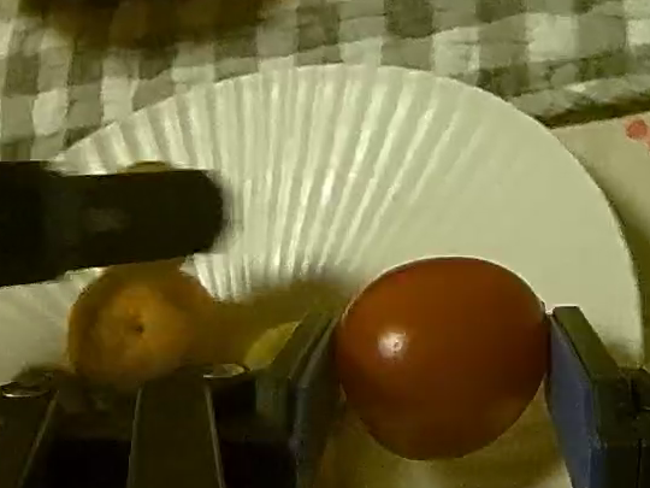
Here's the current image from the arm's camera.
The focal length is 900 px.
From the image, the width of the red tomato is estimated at 0.03m.
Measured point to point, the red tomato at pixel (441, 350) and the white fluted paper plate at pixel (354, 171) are 0.13m apart.
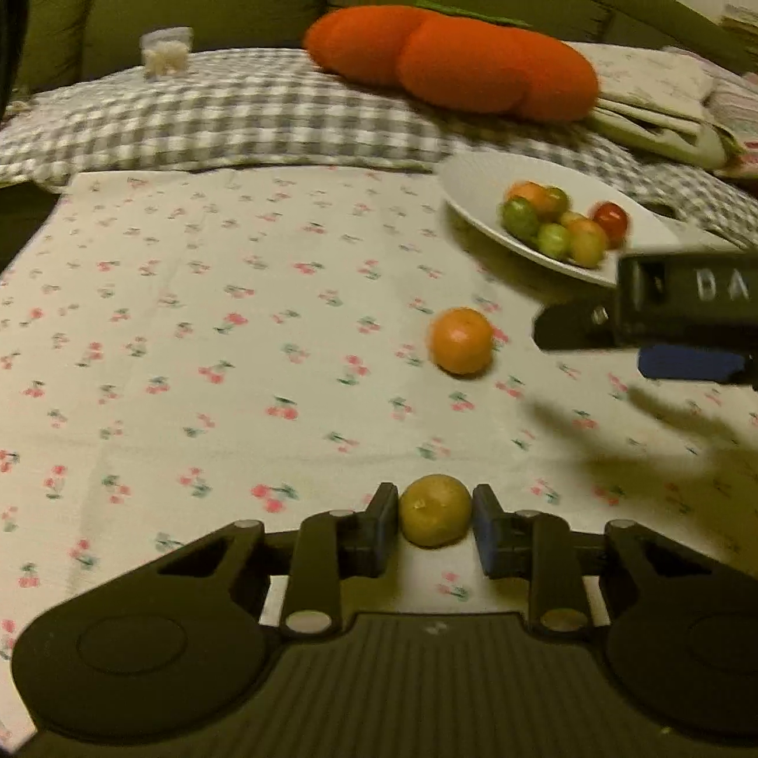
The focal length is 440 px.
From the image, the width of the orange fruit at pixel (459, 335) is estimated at 0.03m.
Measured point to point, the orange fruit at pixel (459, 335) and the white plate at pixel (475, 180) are 0.20m apart.
